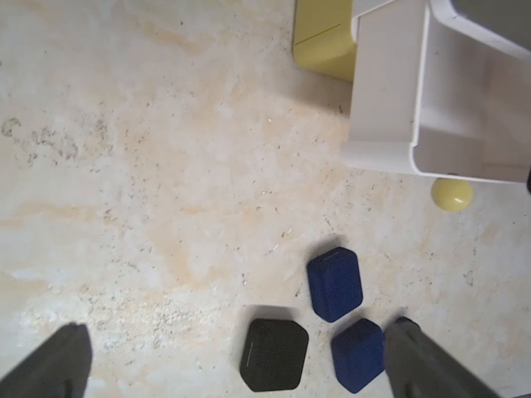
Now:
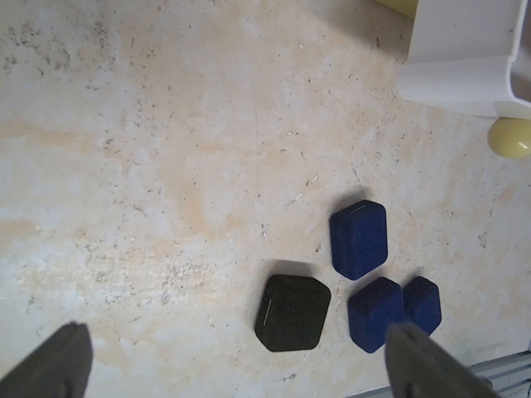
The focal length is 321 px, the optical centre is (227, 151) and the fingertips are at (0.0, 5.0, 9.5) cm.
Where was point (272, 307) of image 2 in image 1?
[254, 349]
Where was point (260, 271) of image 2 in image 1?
[243, 316]
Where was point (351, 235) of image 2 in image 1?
[325, 280]
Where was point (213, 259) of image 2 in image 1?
[198, 306]
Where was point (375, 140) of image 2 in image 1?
[346, 192]
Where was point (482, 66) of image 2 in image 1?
[393, 148]
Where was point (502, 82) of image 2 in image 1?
[407, 162]
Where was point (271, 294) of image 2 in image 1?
[253, 337]
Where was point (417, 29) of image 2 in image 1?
[352, 113]
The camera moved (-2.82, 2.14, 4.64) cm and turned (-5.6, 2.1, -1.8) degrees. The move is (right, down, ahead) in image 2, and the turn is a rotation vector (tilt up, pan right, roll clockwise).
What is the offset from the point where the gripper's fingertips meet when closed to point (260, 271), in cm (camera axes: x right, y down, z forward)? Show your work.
Match in image 1: (243, 316)
Lens distortion: small
Corrected for the turn = (243, 316) rotated by (5.6, -2.1, 1.8) degrees = (226, 278)
Disparity in x = 226 - 260 = -34 px
Pixels from centre = 226 - 227 = -1 px
Depth = (focal length * move right - pixels from centre * move ahead) / disparity = (321 * (-2.82) - (-1) * 4.64) / (-34) = (-905.22 - (-4.64)) / (-34) = -900.58 / (-34) = 26.5 cm
Right of the camera ≈ 2.7 cm
Down from the camera ≈ 9.2 cm
Offset = (right, down, depth) - fingertips = (2.7, 9.2, 26.5) - (0.0, 5.0, 9.5) = (2.7, 4.2, 17.0) cm
Between the fingers? no
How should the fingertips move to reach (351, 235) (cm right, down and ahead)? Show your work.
Match in image 1: (325, 280)
Lens distortion: small
Corrected for the turn = (325, 280) rotated by (5.6, -2.1, 1.8) degrees = (306, 246)
Disparity in x = 306 - 351 = -45 px
Pixels from centre = 306 - 227 = 79 px
Depth = (focal length * move right - pixels from centre * move ahead) / disparity = (321 * (-2.82) - 79 * 4.64) / (-45) = (-905.22 - 366.56) / (-45) = -1271.78 / (-45) = 28.3 cm
Right of the camera ≈ 10.9 cm
Down from the camera ≈ 6.9 cm
Offset = (right, down, depth) - fingertips = (10.9, 6.9, 28.3) - (0.0, 5.0, 9.5) = (10.9, 1.9, 18.8) cm
Between the fingers? no
